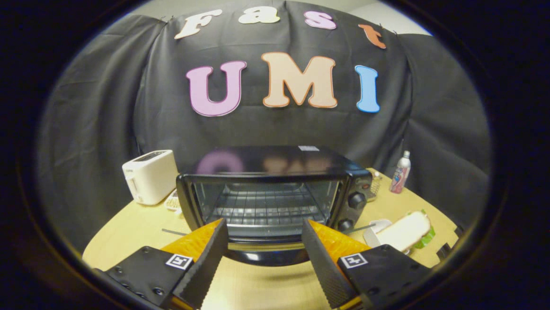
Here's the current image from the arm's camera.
I need to know: is the spot at pixel (x=190, y=95) nearer the camera than the rack located at (x=265, y=207) is? Return JSON.
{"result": false}
Of the bottle located at (x=400, y=172) and the white toaster located at (x=149, y=176), is the latter farther from the camera? Return JSON.
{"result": false}
The spot at pixel (x=278, y=107) or the spot at pixel (x=144, y=209), farther from camera? Return JSON.
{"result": "spot at pixel (x=278, y=107)"}
From where this photo was taken, how far away is the spot at pixel (x=147, y=91)? Answer in centimetres. Return JSON.
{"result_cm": 54.7}
Please tell me the depth of the knobs located at (x=356, y=200) as seen from the camera. Answer in centimetres. Return JSON.
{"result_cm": 22.6}
what is distance of the spot at pixel (x=370, y=66) to the camera
Answer in centimetres. Return JSON.
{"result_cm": 60.8}
